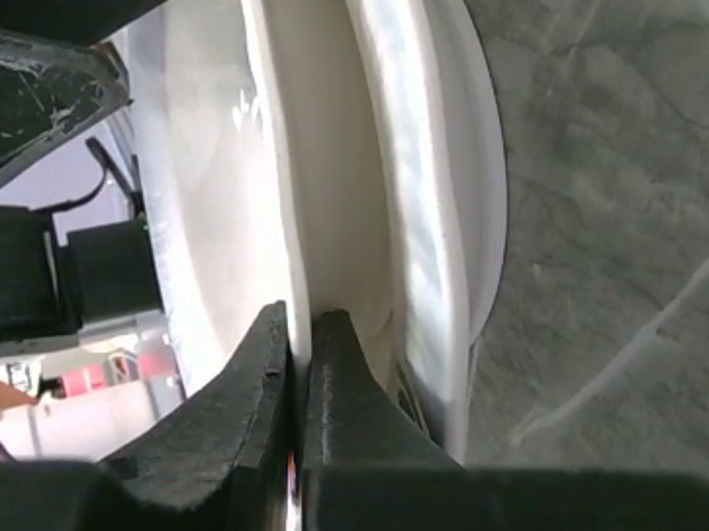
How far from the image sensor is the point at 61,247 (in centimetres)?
48.0

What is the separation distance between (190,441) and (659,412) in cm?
8.0

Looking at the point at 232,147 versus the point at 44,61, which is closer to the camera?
the point at 44,61

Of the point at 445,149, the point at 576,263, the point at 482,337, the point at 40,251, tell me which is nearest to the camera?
the point at 445,149

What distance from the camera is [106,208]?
0.658 meters

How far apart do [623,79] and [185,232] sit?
176 mm

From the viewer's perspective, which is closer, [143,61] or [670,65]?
[670,65]

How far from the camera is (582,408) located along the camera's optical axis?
0.474 feet

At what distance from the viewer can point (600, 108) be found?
0.123 m

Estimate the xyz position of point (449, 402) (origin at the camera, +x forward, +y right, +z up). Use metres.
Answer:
(0.109, 0.013, -0.019)

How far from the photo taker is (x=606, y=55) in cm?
11.9

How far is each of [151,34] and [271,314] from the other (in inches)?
5.49

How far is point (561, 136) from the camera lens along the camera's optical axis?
13.3 centimetres

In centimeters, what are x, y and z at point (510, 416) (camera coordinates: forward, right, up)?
(16.9, 3.4, -3.2)

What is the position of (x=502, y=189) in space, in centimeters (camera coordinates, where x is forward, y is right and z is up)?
(15.0, 2.9, 1.5)

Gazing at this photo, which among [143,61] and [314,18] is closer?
[314,18]

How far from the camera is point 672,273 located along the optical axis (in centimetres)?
11.7

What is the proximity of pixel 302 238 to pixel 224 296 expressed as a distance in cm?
12.1

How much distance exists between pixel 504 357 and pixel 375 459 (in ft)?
0.301

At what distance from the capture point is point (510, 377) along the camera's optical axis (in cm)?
16.6

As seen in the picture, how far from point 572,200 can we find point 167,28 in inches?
5.99

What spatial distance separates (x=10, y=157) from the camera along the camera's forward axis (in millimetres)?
169

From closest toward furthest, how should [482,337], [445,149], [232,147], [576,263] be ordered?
[445,149] → [576,263] → [482,337] → [232,147]
